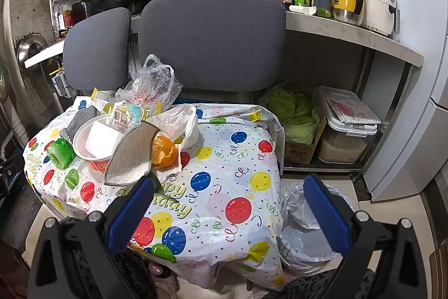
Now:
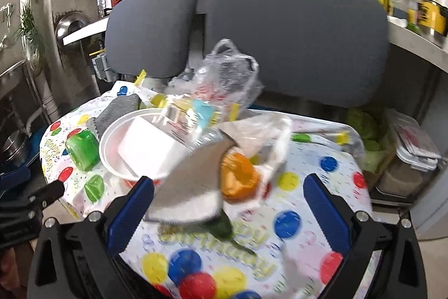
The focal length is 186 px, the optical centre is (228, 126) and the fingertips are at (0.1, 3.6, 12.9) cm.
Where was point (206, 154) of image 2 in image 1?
[138, 139]
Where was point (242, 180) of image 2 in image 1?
[166, 154]
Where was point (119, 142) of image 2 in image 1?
[85, 141]
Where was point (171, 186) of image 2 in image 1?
[118, 161]
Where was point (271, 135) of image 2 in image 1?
[184, 120]
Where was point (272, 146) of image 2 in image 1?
[185, 128]
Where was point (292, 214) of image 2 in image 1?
[204, 174]
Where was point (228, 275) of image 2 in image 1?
[161, 217]
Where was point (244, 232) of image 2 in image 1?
[170, 188]
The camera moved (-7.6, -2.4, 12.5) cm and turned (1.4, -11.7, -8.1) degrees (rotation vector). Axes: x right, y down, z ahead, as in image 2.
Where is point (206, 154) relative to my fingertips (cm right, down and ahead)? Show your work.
Same point in image 1: (138, 139)
Lens distortion: too large to triangulate
Estimated depth ≈ 21.4 cm
Right of the camera = (x - centre x) × depth / focal length = (206 - 228) × 21.4 / 186 = -2.5 cm
Down from the camera = (y - centre y) × depth / focal length = (154 - 126) × 21.4 / 186 = 3.2 cm
From the fingertips = (right, down, depth) - fingertips = (-2.5, 3.2, 21.4) - (0.1, 3.6, 12.9) = (-2.6, -0.4, 8.5) cm
Is that point where the fingertips would close? no
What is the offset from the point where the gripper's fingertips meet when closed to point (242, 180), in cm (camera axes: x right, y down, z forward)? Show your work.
Same point in image 1: (166, 154)
Lens distortion: too large to triangulate
Estimated depth ≈ 24.1 cm
Right of the camera ≈ 1.9 cm
Down from the camera ≈ 7.2 cm
From the fingertips = (right, down, depth) - fingertips = (1.9, 7.2, 24.1) - (0.1, 3.6, 12.9) = (1.8, 3.6, 11.2) cm
Is that point where the fingertips would close? no
